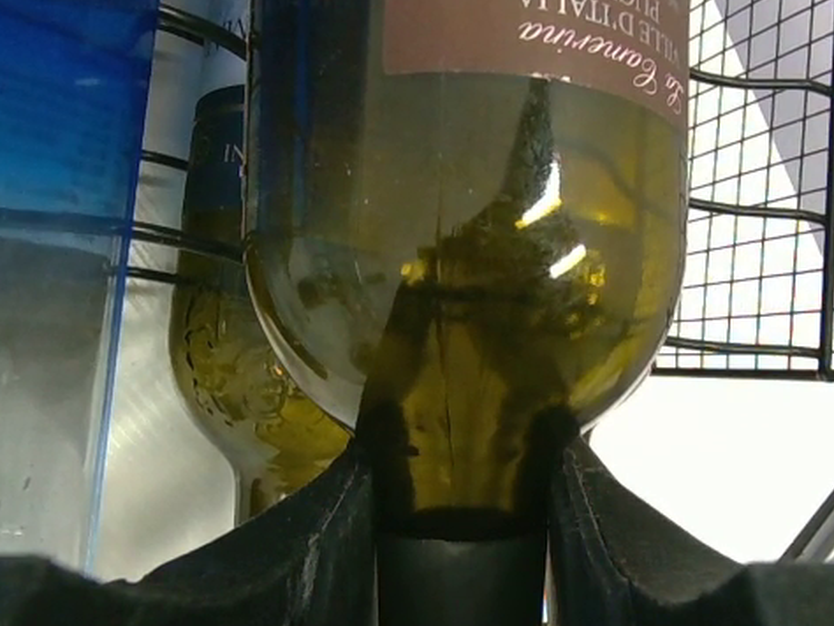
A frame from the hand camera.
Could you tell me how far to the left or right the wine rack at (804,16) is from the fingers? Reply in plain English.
0.163m right, more or less.
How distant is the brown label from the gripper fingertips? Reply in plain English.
About 0.087m from the brown label.
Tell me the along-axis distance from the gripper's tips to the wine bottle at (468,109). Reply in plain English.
I'd say 0.009m.
